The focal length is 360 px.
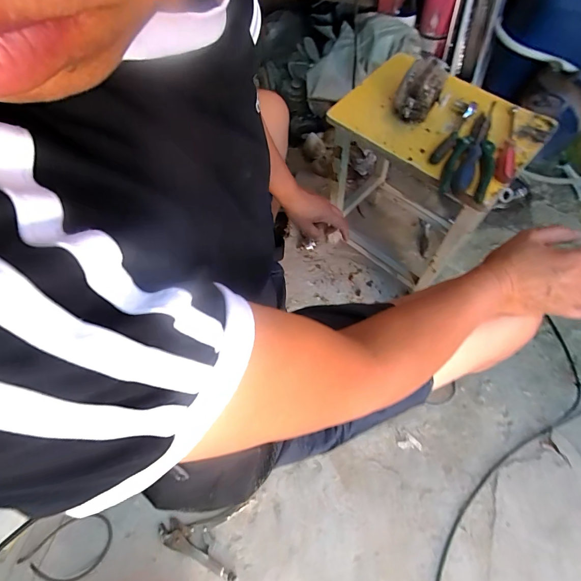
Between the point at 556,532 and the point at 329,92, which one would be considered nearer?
the point at 556,532

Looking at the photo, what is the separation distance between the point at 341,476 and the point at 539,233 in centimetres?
60.7

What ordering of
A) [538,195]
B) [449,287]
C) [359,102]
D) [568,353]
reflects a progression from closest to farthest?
[449,287]
[359,102]
[568,353]
[538,195]

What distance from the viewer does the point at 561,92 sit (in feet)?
3.061

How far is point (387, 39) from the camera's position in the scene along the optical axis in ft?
3.181

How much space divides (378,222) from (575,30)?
2.184 feet

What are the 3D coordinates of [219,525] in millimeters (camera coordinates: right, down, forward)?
(-142, 468, 711)

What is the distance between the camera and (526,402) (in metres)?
0.814

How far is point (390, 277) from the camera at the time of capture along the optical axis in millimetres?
960

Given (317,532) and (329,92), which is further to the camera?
(329,92)

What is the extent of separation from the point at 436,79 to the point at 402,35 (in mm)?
544

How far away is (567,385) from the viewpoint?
0.812 meters

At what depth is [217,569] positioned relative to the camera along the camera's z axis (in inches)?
26.67

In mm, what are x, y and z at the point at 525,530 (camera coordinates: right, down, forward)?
(456, 465, 692)

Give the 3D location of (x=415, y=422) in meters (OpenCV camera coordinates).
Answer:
(0.281, 0.296, 0.803)

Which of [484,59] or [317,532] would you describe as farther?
[484,59]

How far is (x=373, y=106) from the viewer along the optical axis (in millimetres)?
654

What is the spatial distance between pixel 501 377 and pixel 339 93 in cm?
86.9

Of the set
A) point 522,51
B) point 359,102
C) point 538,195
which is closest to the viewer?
point 359,102

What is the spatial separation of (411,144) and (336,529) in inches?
29.12

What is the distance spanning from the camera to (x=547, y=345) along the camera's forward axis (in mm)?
874

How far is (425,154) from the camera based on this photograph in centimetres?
59.7

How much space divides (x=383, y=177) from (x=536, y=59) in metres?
0.510
